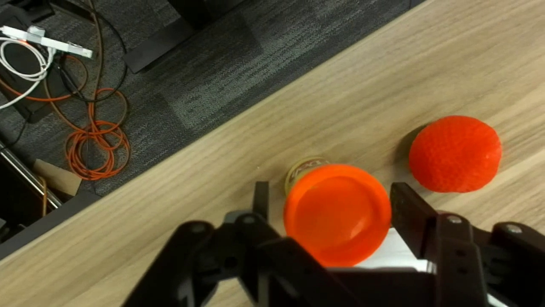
### depth from camera for the surface at [328, 263]
I need it in mm.
150 mm

### When you look at this photo, can you tell me which of the two, the surface at [218, 66] or the orange lid @ [336, 218], is positioned farther away from the camera that took it?
the surface at [218, 66]

### Distance between the orange lid @ [336, 218] and the red plushy @ [456, 153] please
I need it in mm.
70 mm

### what depth is the red plushy @ [456, 153] at
I need it in mm.
158 mm

### The surface at [388, 282] — depth in mm?
91 mm

